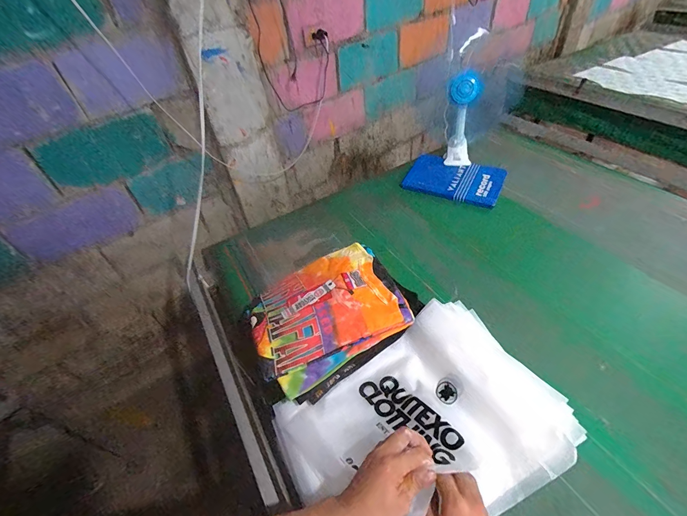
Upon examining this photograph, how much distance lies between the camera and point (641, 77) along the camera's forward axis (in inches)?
68.90

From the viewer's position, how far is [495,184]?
101.9cm

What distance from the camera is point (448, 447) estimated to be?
46.4 centimetres

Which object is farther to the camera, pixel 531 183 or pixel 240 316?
pixel 531 183

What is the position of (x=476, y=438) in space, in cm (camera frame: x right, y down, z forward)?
(20.7, 28.0, 50.8)

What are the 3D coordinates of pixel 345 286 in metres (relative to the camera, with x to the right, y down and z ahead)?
(0.004, 0.055, 0.629)

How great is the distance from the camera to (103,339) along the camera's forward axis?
1558 mm

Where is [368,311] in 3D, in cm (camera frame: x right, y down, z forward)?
(4.5, 9.8, 59.9)

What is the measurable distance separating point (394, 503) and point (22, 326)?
169.0cm

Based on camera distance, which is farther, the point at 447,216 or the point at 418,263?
the point at 447,216

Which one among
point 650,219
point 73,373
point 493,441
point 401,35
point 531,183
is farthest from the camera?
point 401,35

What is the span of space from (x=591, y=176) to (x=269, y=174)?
4.168ft

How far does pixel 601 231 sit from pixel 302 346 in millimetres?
886

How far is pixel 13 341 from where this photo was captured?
4.435ft

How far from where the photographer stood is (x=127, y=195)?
1.375 m

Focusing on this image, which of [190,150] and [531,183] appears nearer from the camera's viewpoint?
[531,183]

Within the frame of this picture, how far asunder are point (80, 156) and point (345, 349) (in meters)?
1.308

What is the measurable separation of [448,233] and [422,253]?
4.53 inches

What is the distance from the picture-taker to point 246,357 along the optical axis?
700 mm

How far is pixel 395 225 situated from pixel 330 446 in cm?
62.1

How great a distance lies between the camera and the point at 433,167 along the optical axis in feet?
3.622

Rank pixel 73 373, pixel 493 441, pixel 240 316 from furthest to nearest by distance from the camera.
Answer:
pixel 73 373
pixel 240 316
pixel 493 441

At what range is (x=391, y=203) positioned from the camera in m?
1.023
